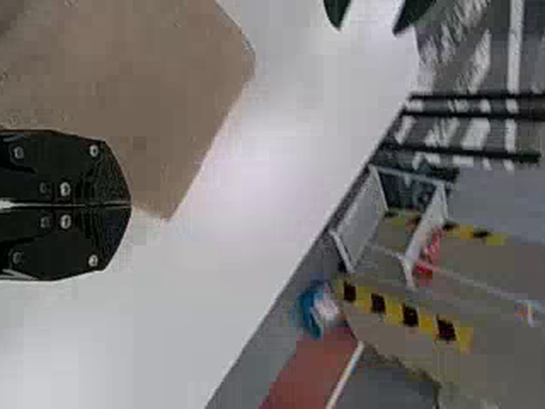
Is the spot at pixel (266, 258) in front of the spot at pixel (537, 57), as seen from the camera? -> yep
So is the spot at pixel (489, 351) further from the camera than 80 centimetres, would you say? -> yep
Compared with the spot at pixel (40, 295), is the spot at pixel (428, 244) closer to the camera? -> nope
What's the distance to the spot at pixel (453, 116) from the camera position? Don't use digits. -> two hundred thirty-six centimetres
